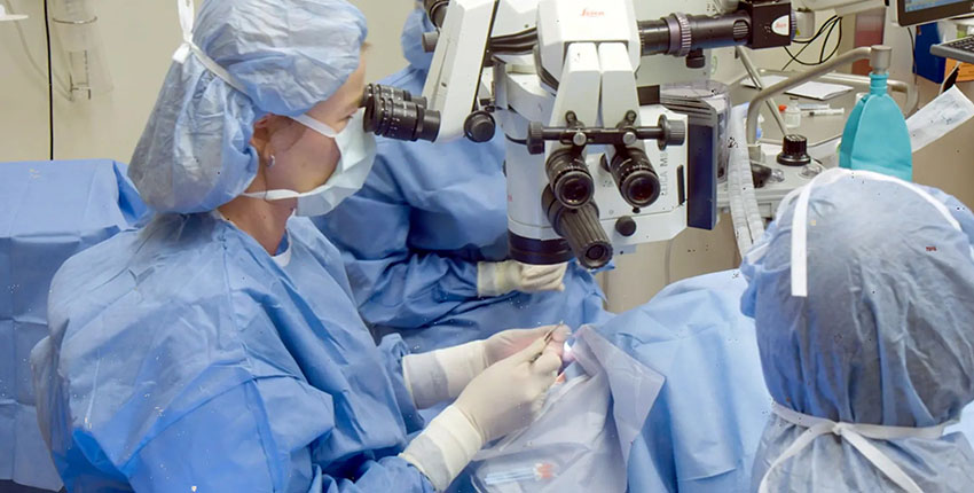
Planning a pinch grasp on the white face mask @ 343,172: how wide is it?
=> 0.16 m
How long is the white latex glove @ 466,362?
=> 0.29 m
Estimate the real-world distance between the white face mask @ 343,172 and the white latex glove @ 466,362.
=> 0.46 m
